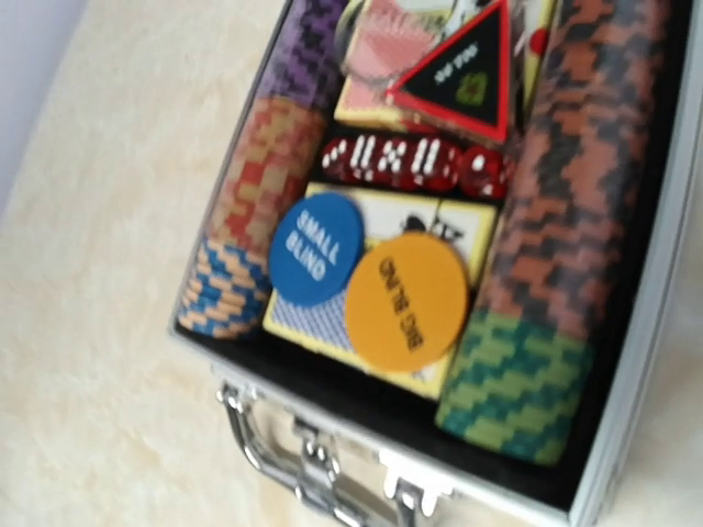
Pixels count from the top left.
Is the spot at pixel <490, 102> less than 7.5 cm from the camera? no
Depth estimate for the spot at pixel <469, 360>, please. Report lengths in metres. roughly 0.153 m
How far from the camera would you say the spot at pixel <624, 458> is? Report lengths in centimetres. roughly 15.0 cm
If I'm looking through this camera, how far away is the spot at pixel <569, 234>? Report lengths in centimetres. roughly 14.5 cm
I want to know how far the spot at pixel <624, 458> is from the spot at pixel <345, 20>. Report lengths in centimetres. roughly 21.0 cm
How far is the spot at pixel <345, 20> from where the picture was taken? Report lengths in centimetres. roughly 24.4 cm
